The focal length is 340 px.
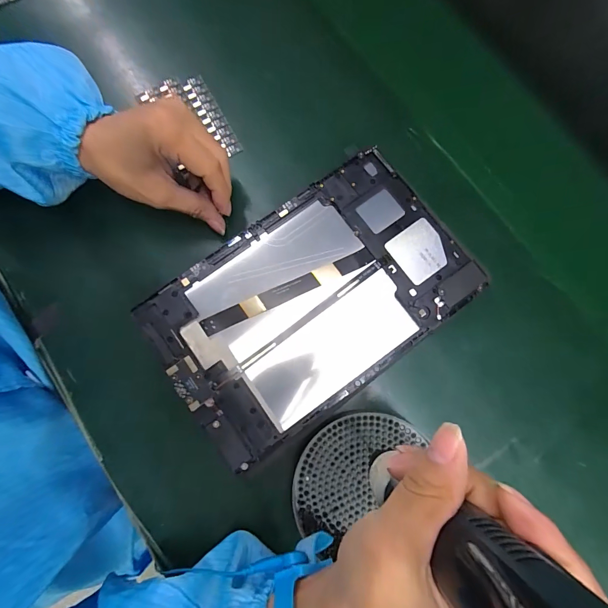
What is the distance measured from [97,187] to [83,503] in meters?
0.266

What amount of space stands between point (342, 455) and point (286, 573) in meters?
0.085

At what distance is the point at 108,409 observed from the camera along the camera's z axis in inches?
11.01

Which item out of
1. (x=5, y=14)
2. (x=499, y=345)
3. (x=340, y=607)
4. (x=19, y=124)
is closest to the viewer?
(x=340, y=607)

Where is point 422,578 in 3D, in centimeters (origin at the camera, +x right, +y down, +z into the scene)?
(4.6, 10.6, 13.1)

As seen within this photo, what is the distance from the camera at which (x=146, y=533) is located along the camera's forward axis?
0.264 m

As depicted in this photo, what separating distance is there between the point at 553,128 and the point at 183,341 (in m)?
0.372

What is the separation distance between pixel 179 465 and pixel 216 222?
0.647 feet

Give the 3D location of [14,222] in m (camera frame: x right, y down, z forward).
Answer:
(-0.261, -0.073, 0.306)

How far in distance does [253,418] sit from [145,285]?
0.154 m

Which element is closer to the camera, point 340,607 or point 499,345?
point 340,607

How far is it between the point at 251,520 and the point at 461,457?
0.188 meters

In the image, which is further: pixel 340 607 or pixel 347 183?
pixel 347 183

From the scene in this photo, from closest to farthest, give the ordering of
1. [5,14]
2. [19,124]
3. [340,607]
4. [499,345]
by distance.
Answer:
[340,607], [19,124], [499,345], [5,14]

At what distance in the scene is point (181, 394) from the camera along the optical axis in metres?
0.254

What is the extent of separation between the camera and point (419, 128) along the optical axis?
0.313 meters

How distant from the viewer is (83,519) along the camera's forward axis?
0.261 metres

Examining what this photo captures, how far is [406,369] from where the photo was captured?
0.935ft

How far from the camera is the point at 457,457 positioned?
0.463ft

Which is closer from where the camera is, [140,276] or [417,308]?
[417,308]

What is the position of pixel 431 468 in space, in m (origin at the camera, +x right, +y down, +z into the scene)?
(0.053, 0.069, 0.142)

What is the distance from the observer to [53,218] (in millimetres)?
308

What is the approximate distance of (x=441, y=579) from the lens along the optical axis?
128 millimetres
